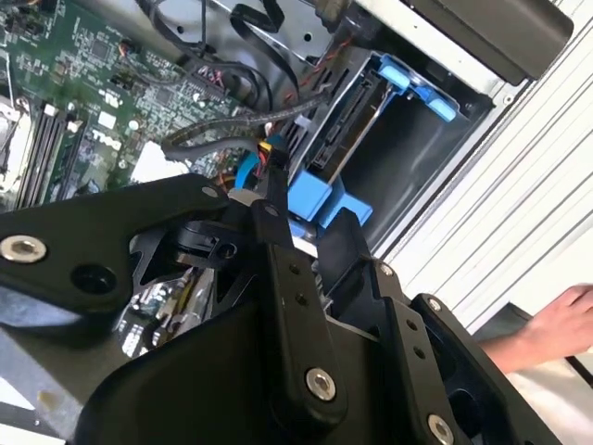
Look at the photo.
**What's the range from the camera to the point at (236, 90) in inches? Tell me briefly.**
The range from the camera to the point at (236, 90) is 12.8 inches.

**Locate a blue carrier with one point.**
(315, 198)

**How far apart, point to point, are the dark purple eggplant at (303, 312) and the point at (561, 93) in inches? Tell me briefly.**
This image doesn't seem to have a dark purple eggplant in it.

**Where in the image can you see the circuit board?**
(84, 65)

